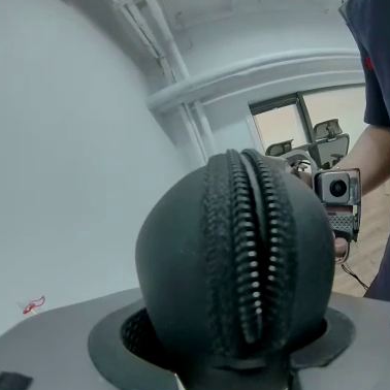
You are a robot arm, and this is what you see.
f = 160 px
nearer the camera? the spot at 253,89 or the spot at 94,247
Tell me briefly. The spot at 94,247 sits closer.
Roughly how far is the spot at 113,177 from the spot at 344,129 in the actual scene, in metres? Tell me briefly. approx 3.40m
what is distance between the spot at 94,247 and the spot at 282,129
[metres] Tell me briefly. 2.75m
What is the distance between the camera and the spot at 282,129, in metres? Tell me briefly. Maybe 2.20m.
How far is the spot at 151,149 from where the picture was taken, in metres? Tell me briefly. Approximately 1.44m.
